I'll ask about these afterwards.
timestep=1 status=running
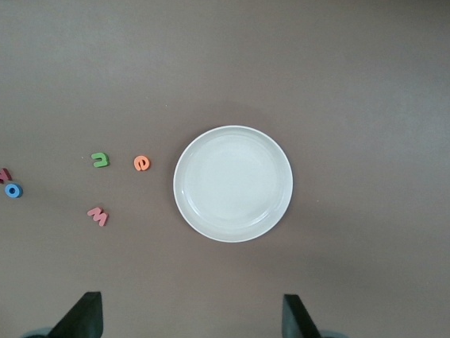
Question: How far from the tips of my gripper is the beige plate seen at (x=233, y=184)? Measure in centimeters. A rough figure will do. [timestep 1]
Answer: 37 centimetres

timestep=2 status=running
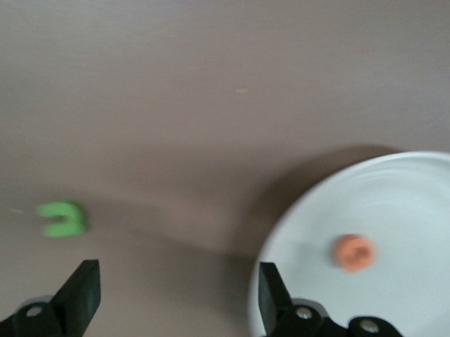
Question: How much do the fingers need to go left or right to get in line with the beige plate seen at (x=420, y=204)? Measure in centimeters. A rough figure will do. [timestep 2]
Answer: 16 centimetres right

